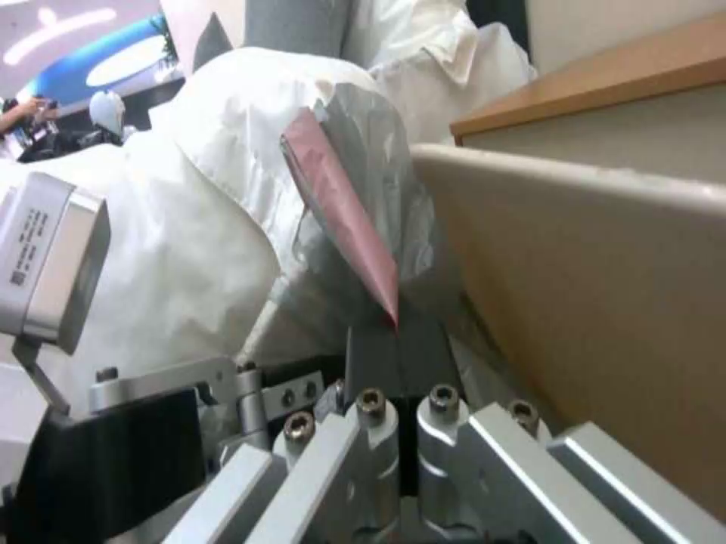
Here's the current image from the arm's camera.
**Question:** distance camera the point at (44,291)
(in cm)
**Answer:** 11.3

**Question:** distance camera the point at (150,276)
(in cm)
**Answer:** 35.9

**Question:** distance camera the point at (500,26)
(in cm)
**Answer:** 68.4

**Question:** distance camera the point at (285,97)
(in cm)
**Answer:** 32.9

